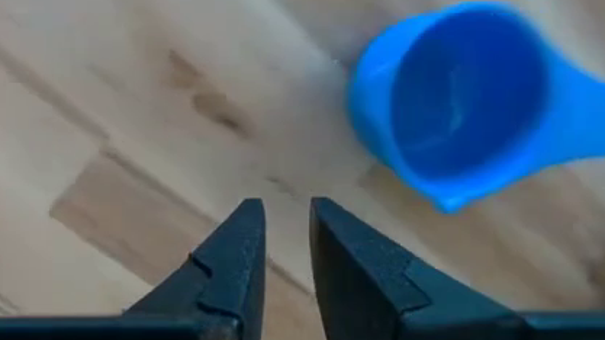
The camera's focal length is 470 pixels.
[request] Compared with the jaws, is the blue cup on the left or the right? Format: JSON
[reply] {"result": "right"}
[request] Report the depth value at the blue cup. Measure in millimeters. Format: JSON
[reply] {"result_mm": 218}
